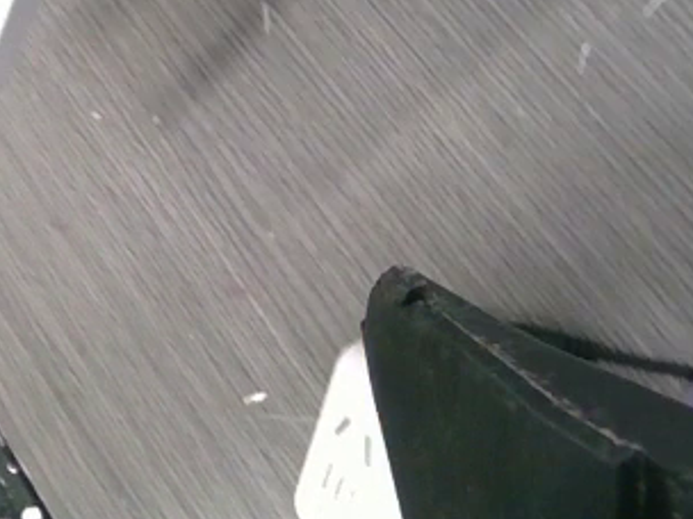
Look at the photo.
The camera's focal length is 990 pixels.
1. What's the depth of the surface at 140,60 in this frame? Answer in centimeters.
about 33.1 cm
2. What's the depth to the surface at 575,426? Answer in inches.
about 3.6 in
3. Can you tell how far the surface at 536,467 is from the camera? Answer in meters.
about 0.096 m
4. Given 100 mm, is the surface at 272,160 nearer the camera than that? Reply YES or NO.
NO
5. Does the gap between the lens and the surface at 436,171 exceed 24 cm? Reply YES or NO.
YES
